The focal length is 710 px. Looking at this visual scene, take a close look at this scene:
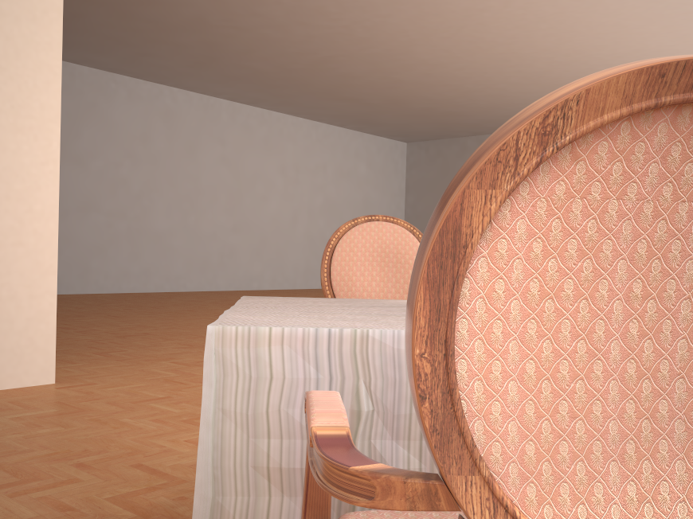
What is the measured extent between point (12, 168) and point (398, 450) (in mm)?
3491

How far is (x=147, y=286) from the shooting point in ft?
44.0

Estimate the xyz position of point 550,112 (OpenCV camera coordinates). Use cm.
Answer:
(13, -10, 47)

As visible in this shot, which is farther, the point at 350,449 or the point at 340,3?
the point at 340,3

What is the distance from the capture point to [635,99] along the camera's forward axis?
47cm

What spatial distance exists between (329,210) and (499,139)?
55.4 ft

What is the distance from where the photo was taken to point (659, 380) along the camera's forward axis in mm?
541

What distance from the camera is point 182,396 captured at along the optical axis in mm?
3839

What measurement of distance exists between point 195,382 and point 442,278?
3.94m

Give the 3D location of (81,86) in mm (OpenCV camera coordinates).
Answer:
(-4630, -3028, 12314)

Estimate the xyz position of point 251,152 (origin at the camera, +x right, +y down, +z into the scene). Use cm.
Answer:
(-207, -232, 1534)

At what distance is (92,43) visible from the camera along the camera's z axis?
10979 millimetres

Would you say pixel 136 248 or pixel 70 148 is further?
pixel 136 248

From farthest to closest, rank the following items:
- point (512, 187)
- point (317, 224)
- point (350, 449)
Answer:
point (317, 224) → point (350, 449) → point (512, 187)

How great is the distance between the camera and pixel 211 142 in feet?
47.6

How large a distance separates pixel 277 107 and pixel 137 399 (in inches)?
488

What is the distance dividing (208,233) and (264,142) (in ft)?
8.35

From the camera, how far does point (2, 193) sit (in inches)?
151

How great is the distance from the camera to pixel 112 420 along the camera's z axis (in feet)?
10.6

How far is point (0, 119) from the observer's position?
3811 millimetres

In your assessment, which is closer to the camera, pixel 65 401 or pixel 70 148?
pixel 65 401

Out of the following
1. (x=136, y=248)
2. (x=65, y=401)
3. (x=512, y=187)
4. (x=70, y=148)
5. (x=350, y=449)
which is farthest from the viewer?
(x=136, y=248)

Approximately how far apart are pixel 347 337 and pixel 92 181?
1239 centimetres
